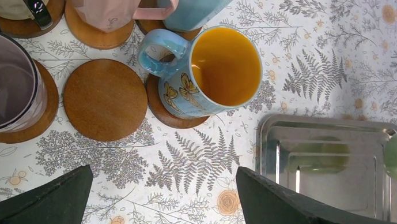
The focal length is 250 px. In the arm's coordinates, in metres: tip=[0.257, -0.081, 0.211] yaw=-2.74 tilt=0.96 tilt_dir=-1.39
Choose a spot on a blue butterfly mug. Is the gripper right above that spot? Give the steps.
Blue butterfly mug: at (217, 69)
Going straight down, the gripper lands at: (120, 161)
Gap right in the picture: about 0.118 m
Gap up in the picture: about 0.122 m
Picture right, in the arm's axes = (cos(yaw), sin(yaw)) = (cos(-2.74), sin(-2.74)) = (-0.920, -0.391)
Picture up, in the arm's axes = (-sin(yaw), cos(yaw)) = (0.391, -0.920)
Move = gap right * picture right + gap up * picture up = 0.118 * (-0.920, -0.391) + 0.122 * (0.391, -0.920) = (-0.061, -0.158) m
Goal = tip + move = (0.257, -0.081) + (-0.061, -0.158) = (0.196, -0.239) m
Distance to move = sqrt((-0.061)^2 + (-0.158)^2) = 0.169 m
Lined up (within 0.02 m)? 0.169 >= 0.02, so no
